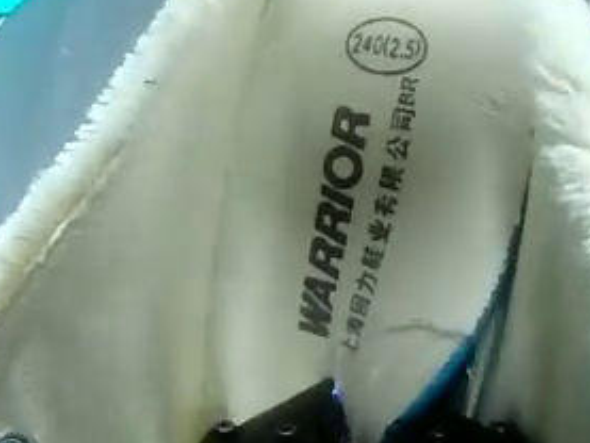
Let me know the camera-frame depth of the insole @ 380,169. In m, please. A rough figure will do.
approximately 0.08 m

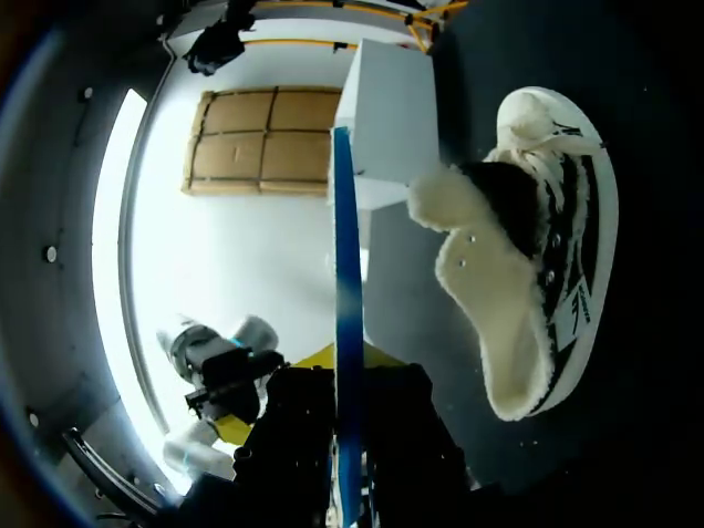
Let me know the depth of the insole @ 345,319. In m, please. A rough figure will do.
approximately 0.07 m

